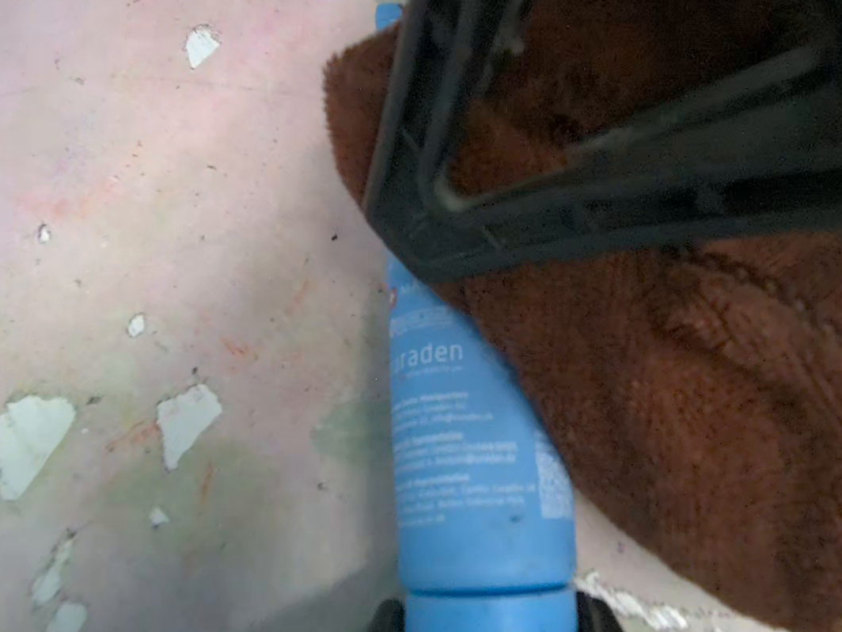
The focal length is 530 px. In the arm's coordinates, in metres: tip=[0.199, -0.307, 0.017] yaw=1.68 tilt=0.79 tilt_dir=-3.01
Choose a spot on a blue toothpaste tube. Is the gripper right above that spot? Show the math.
Blue toothpaste tube: at (472, 452)
Spot straight below the gripper: (492, 602)
Gap right in the image ≈ -0.003 m
Gap up in the image ≈ 0.022 m
Image right, in the arm's axes = (cos(yaw), sin(yaw)) = (cos(1.68), sin(1.68)) = (-0.109, 0.994)
Image up, in the arm's axes = (-sin(yaw), cos(yaw)) = (-0.994, -0.109)
Move = gap right · image right + gap up · image up = -0.003 · (-0.109, 0.994) + 0.022 · (-0.994, -0.109) = (-0.022, -0.005) m
Target = tip + move = (0.199, -0.307) + (-0.022, -0.005) = (0.177, -0.312) m
Distance to move = √((-0.022)² + (-0.005)²) = 0.023 m
Lined up (within 0.02 m)? 0.023 ≥ 0.02, so no
